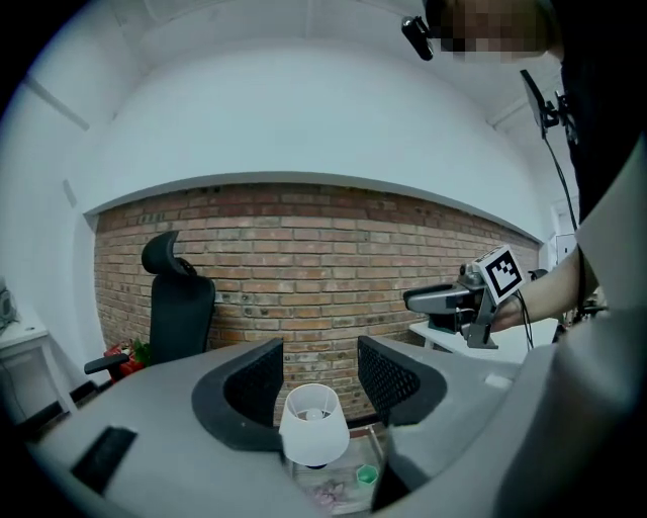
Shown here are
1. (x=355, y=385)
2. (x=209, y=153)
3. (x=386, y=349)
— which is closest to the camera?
(x=386, y=349)

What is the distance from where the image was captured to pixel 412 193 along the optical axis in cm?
69.1

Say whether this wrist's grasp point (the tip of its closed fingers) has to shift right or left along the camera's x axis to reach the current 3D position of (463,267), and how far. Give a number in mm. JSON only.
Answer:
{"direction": "right", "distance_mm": 243}

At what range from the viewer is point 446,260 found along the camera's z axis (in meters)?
0.820

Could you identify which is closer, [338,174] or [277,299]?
[338,174]

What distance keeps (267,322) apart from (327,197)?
661mm

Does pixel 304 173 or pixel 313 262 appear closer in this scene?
pixel 304 173

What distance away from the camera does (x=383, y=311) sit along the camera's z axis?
744 millimetres

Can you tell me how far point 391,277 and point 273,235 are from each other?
0.624 meters

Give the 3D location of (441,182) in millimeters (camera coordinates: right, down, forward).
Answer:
(642, -427, 667)

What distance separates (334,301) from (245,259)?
459 mm

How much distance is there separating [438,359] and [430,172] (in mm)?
940

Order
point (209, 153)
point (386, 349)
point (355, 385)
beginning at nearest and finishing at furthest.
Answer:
point (386, 349)
point (209, 153)
point (355, 385)

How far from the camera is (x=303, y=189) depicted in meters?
0.708

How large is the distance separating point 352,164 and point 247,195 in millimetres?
510

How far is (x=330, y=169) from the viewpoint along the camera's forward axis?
578 mm

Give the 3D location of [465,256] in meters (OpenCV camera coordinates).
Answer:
(0.994, -0.028, 0.853)

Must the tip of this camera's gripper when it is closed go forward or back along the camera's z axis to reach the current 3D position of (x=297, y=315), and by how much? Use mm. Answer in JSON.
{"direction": "forward", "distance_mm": 573}

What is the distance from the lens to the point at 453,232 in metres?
0.839

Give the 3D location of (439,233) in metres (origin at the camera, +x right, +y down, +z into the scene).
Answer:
(0.718, -0.170, 0.817)

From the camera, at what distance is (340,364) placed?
27.74 inches

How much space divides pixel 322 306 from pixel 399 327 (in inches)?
17.83

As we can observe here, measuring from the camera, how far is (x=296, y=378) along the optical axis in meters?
0.671

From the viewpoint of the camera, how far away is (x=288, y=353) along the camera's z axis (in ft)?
2.197

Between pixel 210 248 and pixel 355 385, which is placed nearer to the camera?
pixel 210 248

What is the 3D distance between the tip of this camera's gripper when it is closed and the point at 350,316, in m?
0.657

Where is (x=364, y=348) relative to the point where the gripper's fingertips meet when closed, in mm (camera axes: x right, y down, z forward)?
(21, 10, -10)
